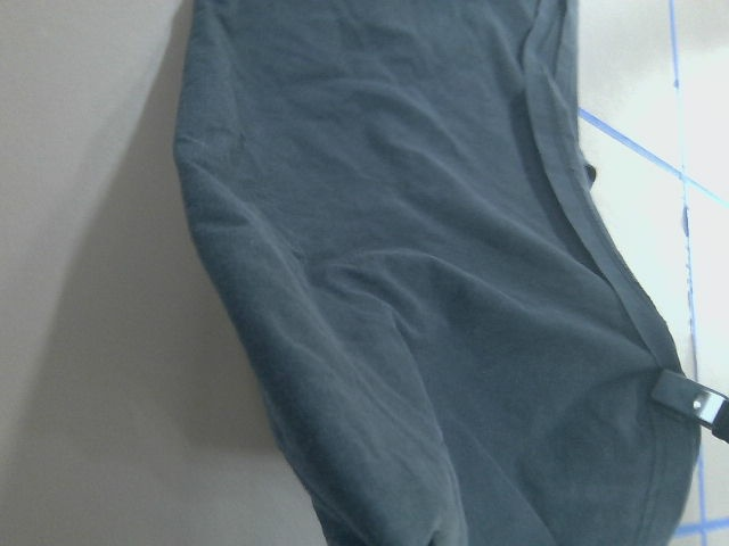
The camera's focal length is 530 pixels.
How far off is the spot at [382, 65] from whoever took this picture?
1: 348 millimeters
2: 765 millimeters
1
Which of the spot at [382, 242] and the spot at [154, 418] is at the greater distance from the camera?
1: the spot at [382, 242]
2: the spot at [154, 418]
1
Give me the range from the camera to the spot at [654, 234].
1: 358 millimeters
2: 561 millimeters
2
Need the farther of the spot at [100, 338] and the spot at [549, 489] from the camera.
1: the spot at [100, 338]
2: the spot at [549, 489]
2
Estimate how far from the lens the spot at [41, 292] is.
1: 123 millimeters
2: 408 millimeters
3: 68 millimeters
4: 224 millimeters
4
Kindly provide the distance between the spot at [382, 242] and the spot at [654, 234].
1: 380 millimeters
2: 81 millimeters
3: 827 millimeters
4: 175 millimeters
1
